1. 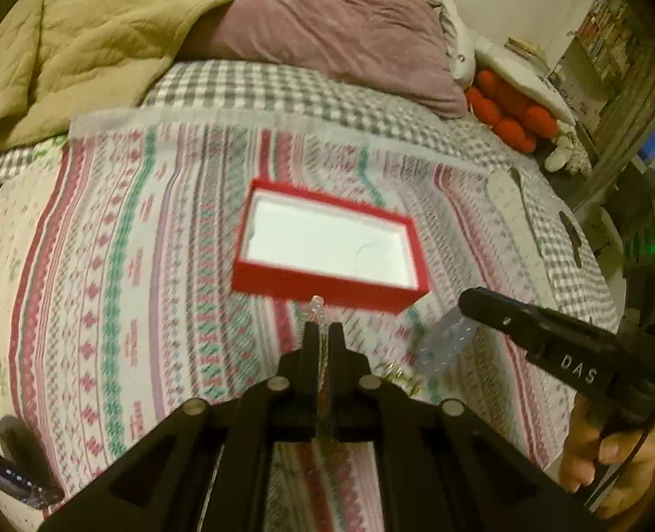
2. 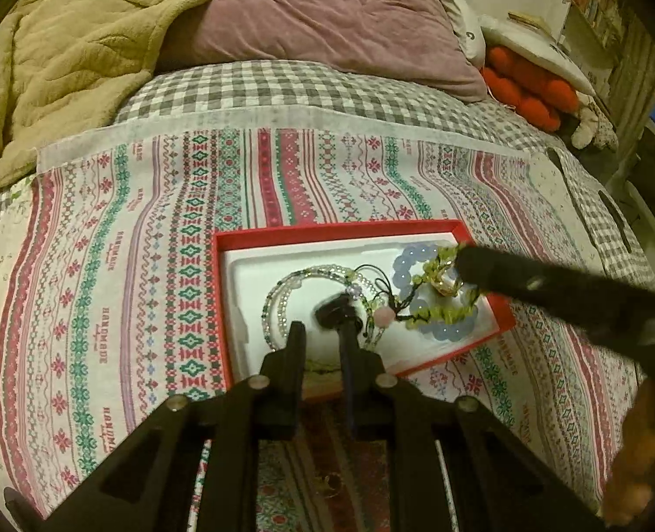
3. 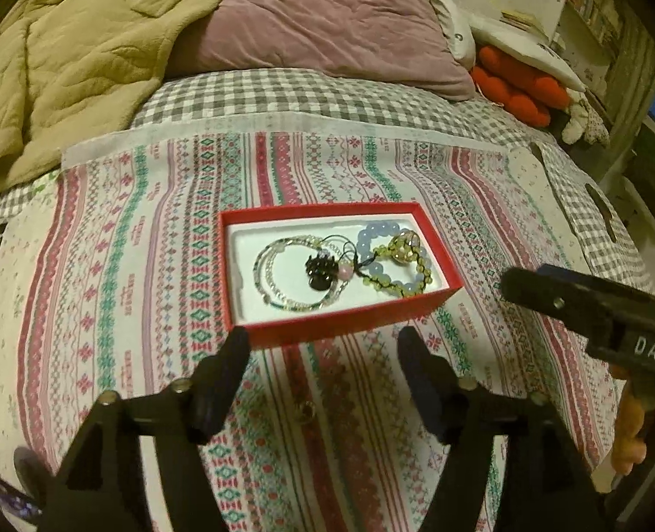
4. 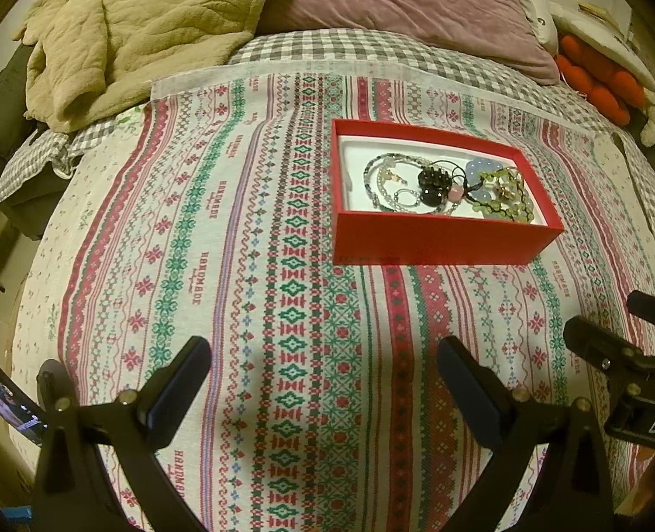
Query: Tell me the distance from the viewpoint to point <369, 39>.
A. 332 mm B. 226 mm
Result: A
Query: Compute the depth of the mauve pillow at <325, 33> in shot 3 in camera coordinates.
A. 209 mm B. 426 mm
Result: B
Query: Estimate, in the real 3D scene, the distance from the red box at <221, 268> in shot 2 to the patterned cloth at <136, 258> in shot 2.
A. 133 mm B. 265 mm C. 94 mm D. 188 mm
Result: C
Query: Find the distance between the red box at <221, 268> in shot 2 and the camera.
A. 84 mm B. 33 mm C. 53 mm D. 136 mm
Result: D
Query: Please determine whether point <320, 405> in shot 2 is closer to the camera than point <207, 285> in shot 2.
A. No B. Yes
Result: B
